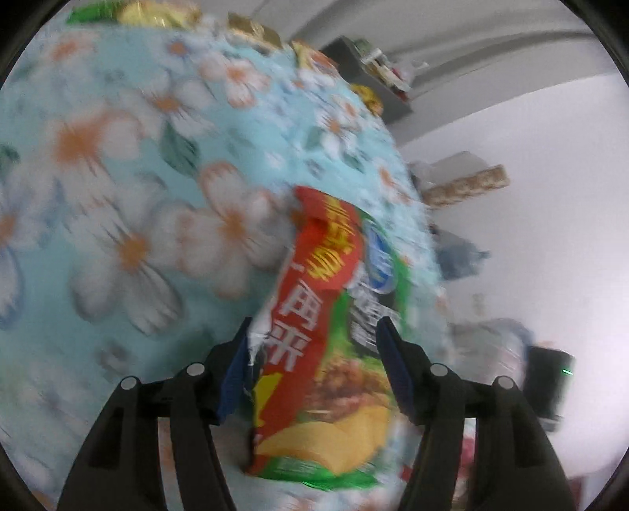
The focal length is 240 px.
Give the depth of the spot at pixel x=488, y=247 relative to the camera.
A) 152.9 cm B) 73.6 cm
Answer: A) 152.9 cm
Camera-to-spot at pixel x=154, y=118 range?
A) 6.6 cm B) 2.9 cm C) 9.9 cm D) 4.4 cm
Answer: C) 9.9 cm
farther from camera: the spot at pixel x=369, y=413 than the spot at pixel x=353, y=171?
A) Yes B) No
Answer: B) No
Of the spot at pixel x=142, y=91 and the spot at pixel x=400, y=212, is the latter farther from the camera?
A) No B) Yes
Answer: B) Yes
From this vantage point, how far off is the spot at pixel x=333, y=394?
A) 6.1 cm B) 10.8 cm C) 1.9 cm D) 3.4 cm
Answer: B) 10.8 cm
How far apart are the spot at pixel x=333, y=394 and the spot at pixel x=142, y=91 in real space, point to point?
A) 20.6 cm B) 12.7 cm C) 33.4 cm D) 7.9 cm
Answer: A) 20.6 cm
